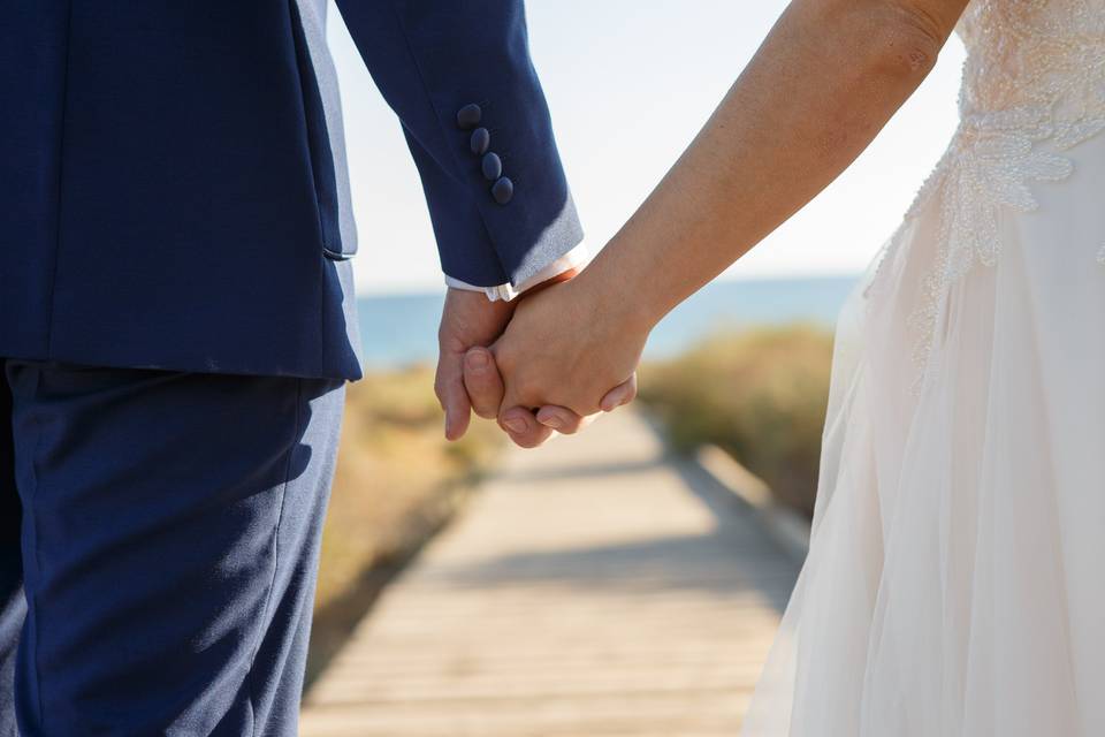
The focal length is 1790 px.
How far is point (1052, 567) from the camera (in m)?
1.154
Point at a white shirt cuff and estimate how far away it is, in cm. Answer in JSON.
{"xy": [534, 280], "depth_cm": 129.2}
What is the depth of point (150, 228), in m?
1.170
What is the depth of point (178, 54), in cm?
117.0
